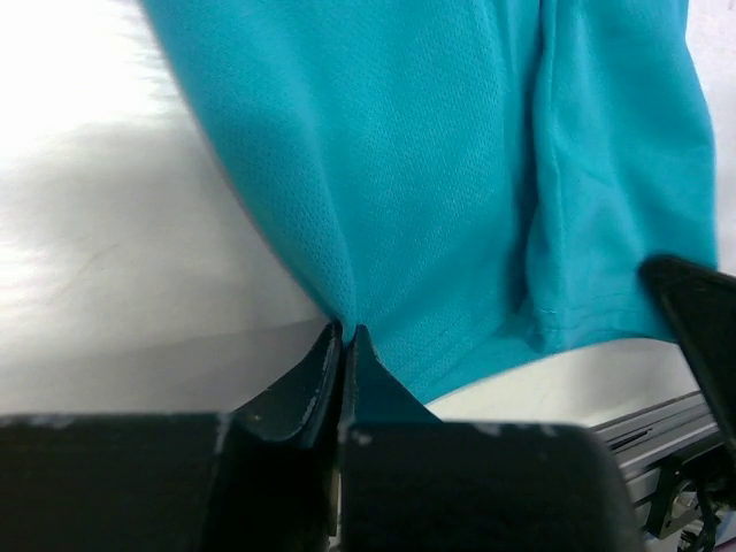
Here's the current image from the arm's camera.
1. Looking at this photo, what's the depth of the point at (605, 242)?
7 inches
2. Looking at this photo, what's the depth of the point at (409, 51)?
5 inches
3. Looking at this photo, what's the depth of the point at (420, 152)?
6 inches
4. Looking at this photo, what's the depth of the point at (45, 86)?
4 inches
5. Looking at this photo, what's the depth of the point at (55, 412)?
5 inches
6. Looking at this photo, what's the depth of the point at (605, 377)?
10 inches
